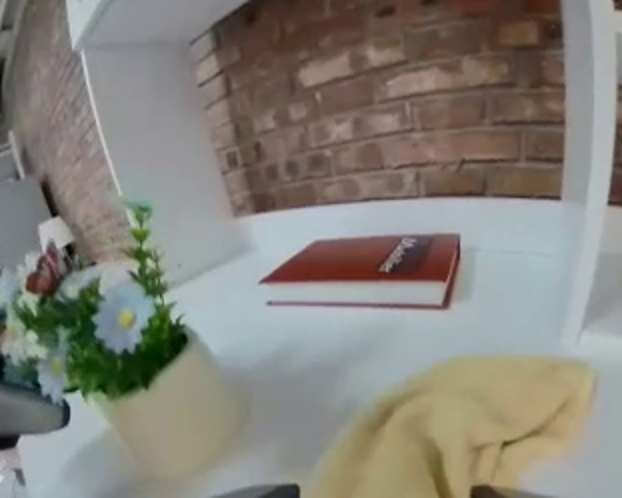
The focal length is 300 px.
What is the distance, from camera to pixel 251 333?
0.372 metres

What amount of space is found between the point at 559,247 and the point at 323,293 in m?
0.349

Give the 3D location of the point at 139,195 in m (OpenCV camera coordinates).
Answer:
(-0.342, -0.119, 0.613)

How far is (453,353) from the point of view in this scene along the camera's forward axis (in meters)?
0.236

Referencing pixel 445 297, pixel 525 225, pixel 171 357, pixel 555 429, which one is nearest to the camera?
pixel 555 429

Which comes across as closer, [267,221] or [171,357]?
[171,357]

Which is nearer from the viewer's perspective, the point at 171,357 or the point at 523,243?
the point at 171,357

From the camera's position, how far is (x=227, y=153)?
83.7 cm

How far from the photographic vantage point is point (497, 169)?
0.460m

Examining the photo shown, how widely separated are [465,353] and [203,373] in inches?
8.54

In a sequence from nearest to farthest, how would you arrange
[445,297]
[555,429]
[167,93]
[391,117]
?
1. [555,429]
2. [445,297]
3. [391,117]
4. [167,93]

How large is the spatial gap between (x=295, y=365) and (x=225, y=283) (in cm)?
34.5

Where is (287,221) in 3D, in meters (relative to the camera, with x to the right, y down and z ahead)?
(-0.051, -0.060, 0.673)

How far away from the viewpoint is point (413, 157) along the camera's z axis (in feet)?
1.798

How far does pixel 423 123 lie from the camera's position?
0.517m

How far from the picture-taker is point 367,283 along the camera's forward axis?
13.54 inches

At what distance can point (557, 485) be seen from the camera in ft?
0.321

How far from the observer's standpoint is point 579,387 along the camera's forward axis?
141mm

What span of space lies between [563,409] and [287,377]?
233 mm

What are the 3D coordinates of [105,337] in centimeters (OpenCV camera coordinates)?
(-11.6, 4.1, 15.5)

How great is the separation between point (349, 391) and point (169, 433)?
140 millimetres

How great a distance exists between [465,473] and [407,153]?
0.537 m
